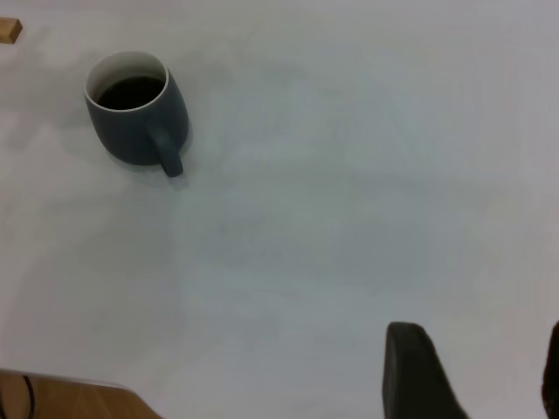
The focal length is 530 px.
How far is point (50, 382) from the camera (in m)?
0.462
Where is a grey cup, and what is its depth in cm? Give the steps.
Position in the image: (135, 109)
Endpoints: (116, 53), (158, 164)
Apparent size = √((158 − 116)² + (164 − 53)²) = 119 px
Actual size ≈ 11.9 cm
Distance = focal length × actual size / apparent size = 530 × 11.9 / 119 = 53.0 cm
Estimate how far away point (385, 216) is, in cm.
53.9
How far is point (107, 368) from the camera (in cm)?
46.4
